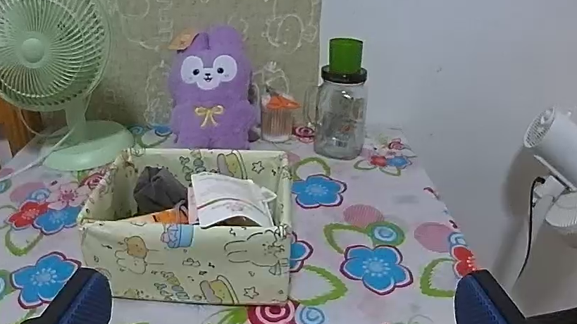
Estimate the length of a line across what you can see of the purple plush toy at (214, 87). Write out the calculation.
Real size ≈ 13.0 cm
Edge pixels: (170, 89), (249, 86)
Apparent size = √((249 − 170)² + (89 − 86)²) = 79 px
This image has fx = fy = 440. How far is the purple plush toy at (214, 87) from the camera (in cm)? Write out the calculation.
Distance from the camera = focal length × real size ÷ apparent size = 440 × 13.0 ÷ 79 = 72.4 cm
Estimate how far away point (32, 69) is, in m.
0.53
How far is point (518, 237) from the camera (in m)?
0.96
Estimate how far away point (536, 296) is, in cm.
108.3
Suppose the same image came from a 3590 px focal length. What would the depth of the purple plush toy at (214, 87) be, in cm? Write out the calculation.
Distance from the camera = focal length × real size ÷ apparent size = 3590 × 13.0 ÷ 79 = 590.8 cm
